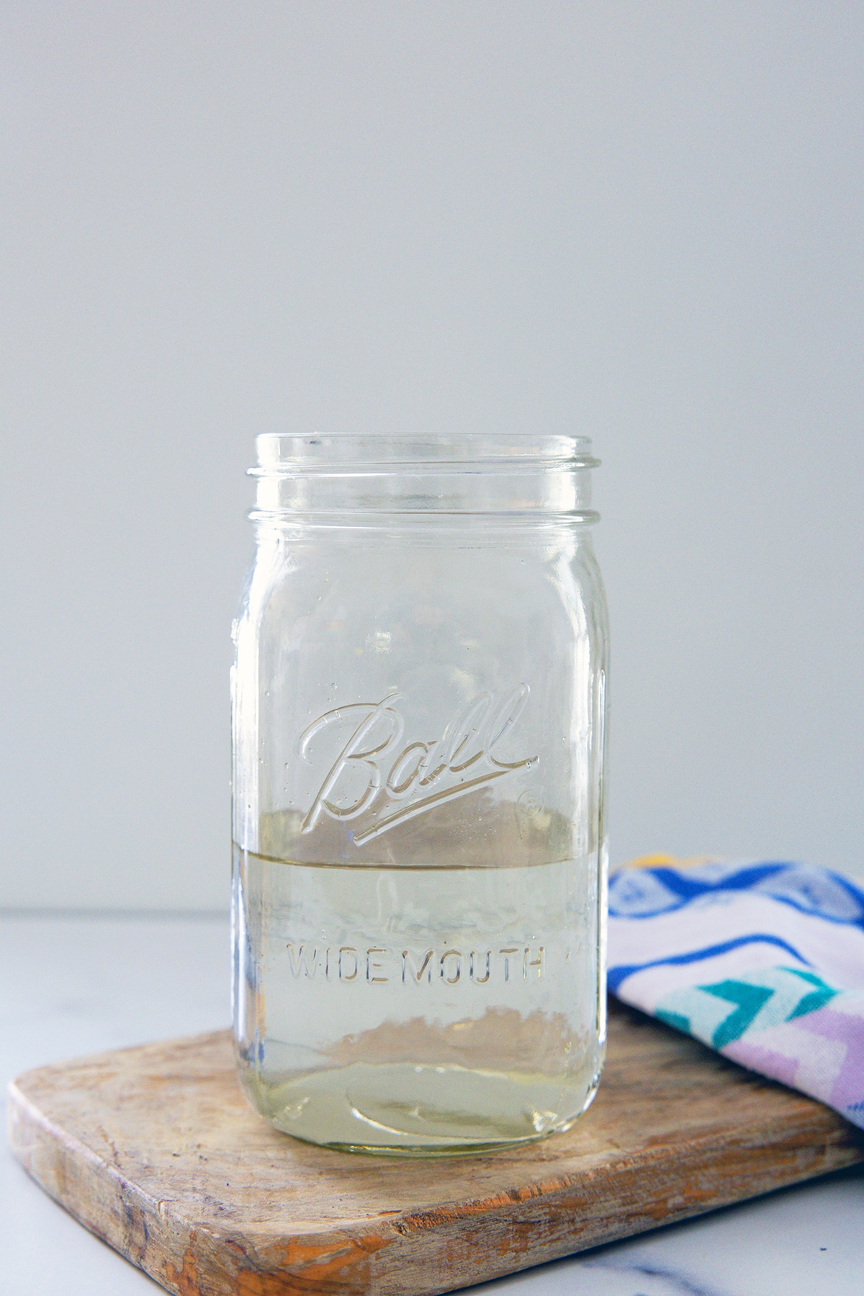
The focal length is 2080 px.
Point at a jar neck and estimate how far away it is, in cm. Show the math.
Location: (424, 477)
Edges: (250, 472), (590, 477)
Apparent size = sqrt((590 - 250)^2 + (477 - 472)^2) = 340 px
Real size: about 8.4 cm
Distance from the camera = focal length * real size / apparent size = 2080 * 8.4 / 340 = 51.4 cm
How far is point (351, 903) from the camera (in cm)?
50.9
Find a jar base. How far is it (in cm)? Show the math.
Location: (421, 1107)
Edges: (258, 1107), (585, 1107)
Apparent size = 585 - 258 = 327 px
Real size: about 8.0 cm
Distance from the camera = focal length * real size / apparent size = 2080 * 8.0 / 327 = 50.9 cm
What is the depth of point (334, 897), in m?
0.511
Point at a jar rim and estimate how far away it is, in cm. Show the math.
Location: (417, 450)
Edges: (257, 450), (588, 447)
Apparent size = sqrt((588 - 257)^2 + (450 - 447)^2) = 331 px
Real size: about 8.2 cm
Distance from the camera = focal length * real size / apparent size = 2080 * 8.2 / 331 = 51.5 cm
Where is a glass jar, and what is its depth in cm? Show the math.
Location: (419, 792)
Edges: (419, 1150), (424, 440)
Apparent size = sqrt((424 - 419)^2 + (1150 - 440)^2) = 710 px
Real size: about 17.5 cm
Distance from the camera = focal length * real size / apparent size = 2080 * 17.5 / 710 = 51.3 cm
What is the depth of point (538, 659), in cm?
51.6
